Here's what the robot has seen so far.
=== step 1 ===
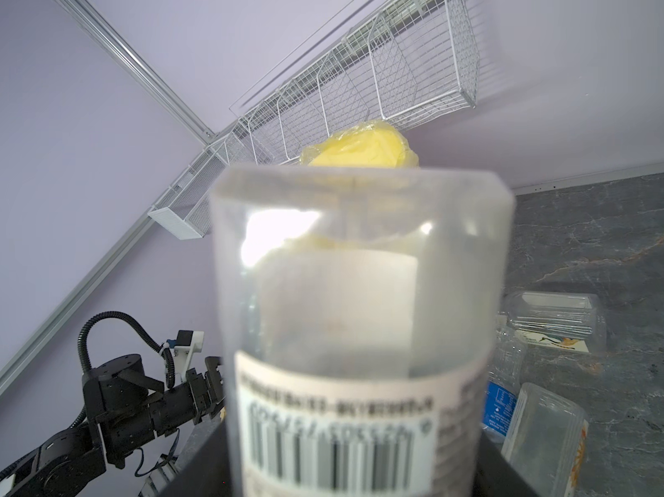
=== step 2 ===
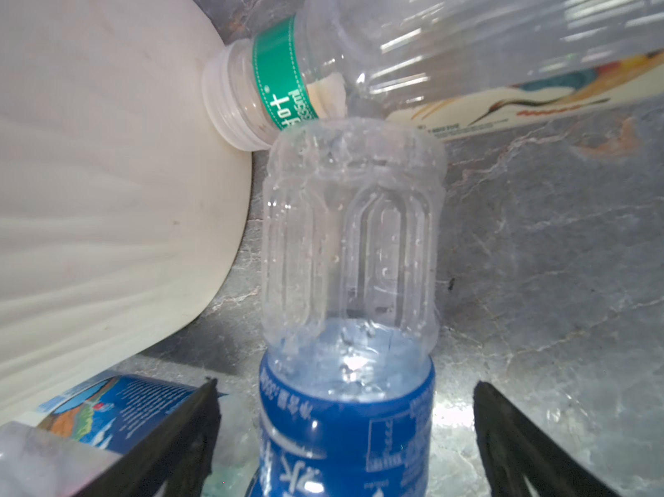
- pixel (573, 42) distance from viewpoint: 59 mm
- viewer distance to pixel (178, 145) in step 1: 819 mm
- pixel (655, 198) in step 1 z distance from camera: 388 mm
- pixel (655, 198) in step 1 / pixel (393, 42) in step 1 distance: 462 mm
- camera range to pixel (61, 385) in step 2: 114 mm
